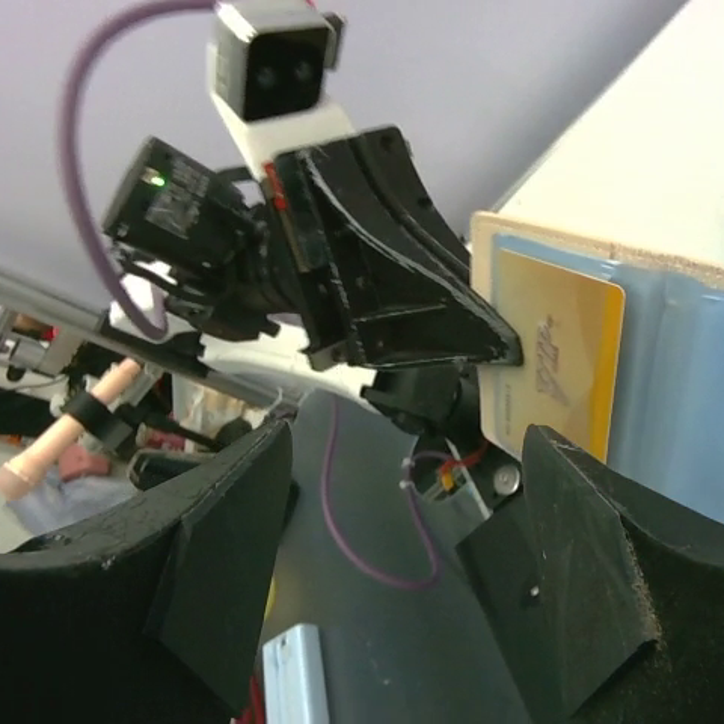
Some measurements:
Query: How far away does the yellow credit card near <558, 350> sit from the point where this was shot, in millimeters? Answer in a sentence.
Result: The camera sees the yellow credit card near <558, 350> at a depth of 200mm.
Query: how much do we shift the wrist sideways to center the fingers on the yellow credit card near <558, 350>
Report lengths in millimeters. Answer in a sentence.
Result: The left/right displacement of the yellow credit card near <558, 350> relative to the tool tip is 50mm to the right.
